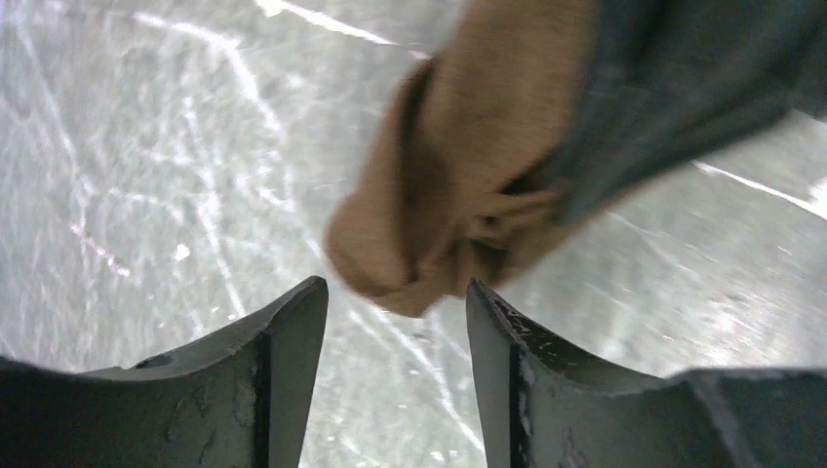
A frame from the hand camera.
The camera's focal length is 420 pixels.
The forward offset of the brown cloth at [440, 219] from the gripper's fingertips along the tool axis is 5.0 centimetres.
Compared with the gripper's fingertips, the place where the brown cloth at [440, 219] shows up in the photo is higher.
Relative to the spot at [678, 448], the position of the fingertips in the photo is higher.
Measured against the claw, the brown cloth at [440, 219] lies right.
